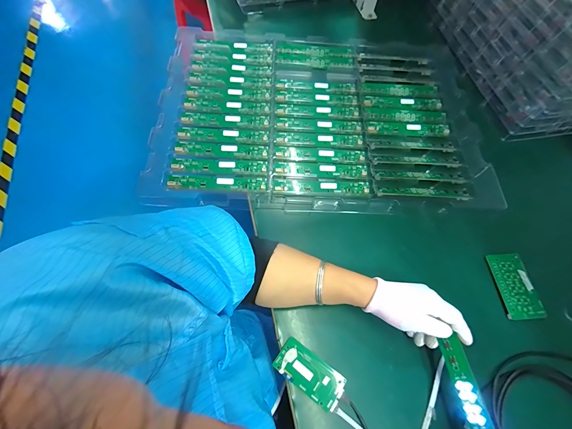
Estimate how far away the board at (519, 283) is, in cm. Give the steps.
Opposite edges: (503, 253), (528, 319)
Real size ≈ 11.9 cm
Size in the image = √((528 − 503)² + (319 − 253)²) = 71 px
Focal length ≈ 280 px
Distance from the camera = focal length × real size ÷ size in the image = 280 × 11.9 ÷ 71 = 46.9 cm
